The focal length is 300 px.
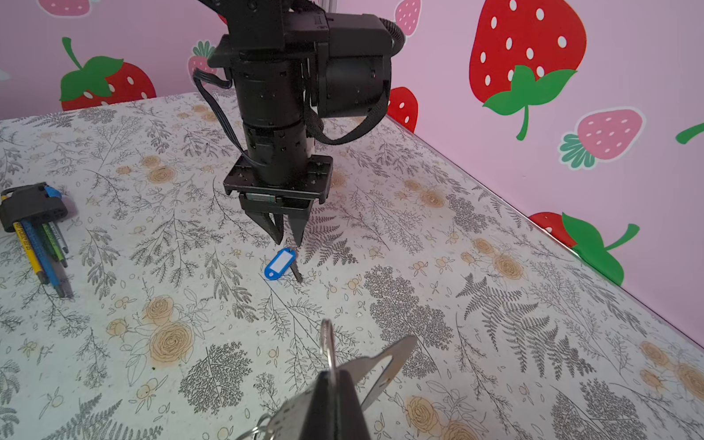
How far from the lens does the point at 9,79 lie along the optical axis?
1.598 ft

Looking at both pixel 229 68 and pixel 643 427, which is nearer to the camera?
pixel 229 68

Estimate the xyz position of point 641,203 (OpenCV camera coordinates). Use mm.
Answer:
(389, -21, 425)

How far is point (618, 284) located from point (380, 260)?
373 mm

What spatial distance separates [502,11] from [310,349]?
544 mm

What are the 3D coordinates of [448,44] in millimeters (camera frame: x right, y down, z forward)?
(177, -306, 563)

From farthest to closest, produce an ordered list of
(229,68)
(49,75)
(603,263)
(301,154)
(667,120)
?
(49,75) > (603,263) > (667,120) > (301,154) > (229,68)

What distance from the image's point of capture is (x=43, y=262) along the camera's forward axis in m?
0.30

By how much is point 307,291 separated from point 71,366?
230 mm

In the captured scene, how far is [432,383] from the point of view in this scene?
0.31m

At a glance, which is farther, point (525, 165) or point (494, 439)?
point (525, 165)

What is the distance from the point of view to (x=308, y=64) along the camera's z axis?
9.01 inches

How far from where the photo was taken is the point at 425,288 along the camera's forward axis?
384mm

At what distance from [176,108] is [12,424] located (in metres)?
0.51

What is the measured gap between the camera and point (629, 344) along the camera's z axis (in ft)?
1.25

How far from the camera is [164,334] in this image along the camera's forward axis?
0.949ft

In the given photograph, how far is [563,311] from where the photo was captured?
39.7 cm
